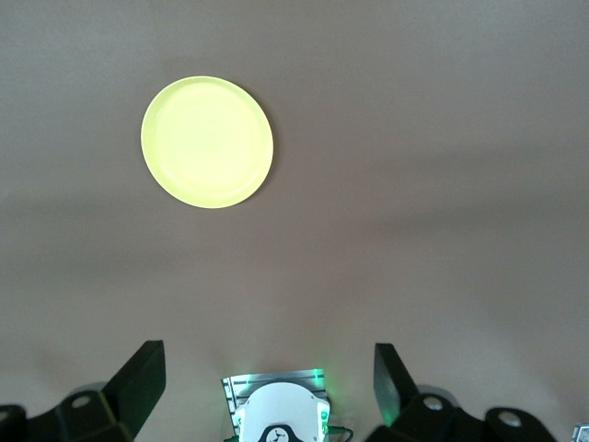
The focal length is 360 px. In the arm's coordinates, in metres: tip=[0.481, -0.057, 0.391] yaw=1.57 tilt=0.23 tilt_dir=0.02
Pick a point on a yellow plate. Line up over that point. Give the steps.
Yellow plate: at (207, 147)
Going straight down, the gripper lands at: (284, 173)
Error right in the picture ~ -0.111 m
Error up in the picture ~ 0.041 m
Picture right, in the arm's axes = (cos(yaw), sin(yaw)) = (cos(1.57), sin(1.57)) = (0.001, 1.000)
Picture up, in the arm's axes = (-sin(yaw), cos(yaw)) = (-1.000, 0.001)
Move = error right * picture right + error up * picture up = -0.111 * (0.001, 1.000) + 0.041 * (-1.000, 0.001) = (-0.041, -0.111) m
Target = tip + move = (0.481, -0.057) + (-0.041, -0.111) = (0.440, -0.168) m
Length of the move = sqrt((-0.041)**2 + (-0.111)**2) = 0.118 m
Lined up before moving (within 0.02 m)? 0.118 >= 0.02, so no
